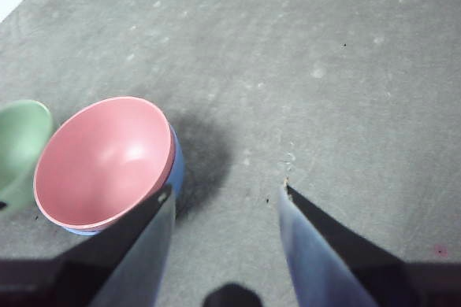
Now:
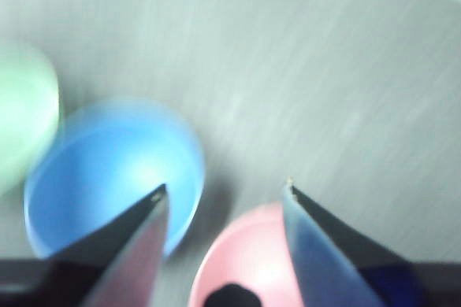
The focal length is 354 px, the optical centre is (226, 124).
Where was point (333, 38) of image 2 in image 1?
[290, 25]
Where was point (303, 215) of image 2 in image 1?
on the gripper
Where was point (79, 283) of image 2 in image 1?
on the gripper
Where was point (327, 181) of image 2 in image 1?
[300, 141]
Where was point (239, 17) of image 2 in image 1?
[209, 37]
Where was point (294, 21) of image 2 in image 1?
[254, 24]
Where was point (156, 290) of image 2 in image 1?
[168, 266]
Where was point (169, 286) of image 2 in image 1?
[179, 260]
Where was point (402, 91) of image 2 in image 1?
[359, 46]
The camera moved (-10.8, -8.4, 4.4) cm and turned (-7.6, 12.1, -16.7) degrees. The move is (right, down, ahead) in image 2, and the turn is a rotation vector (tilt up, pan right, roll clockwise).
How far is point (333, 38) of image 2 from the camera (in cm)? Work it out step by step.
Match in image 1: (290, 25)
Lens distortion: small
Corrected for the turn = (290, 25) rotated by (7.6, -12.1, 16.7) degrees = (250, -12)
Shift in x = 250 - 333 = -83 px
Pixels from centre = 250 - 226 = 24 px
Depth = (focal length * move right - pixels from centre * move ahead) / shift = (354 * (-10.8) - 24 * 4.4) / (-83) = (-3823.2 - 105.6) / (-83) = -3928.8 / (-83) = 47.3 cm
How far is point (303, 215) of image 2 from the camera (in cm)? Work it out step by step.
Match in image 1: it moves with the camera, so can't triangulate
Estimated depth ≈ 10.5 cm
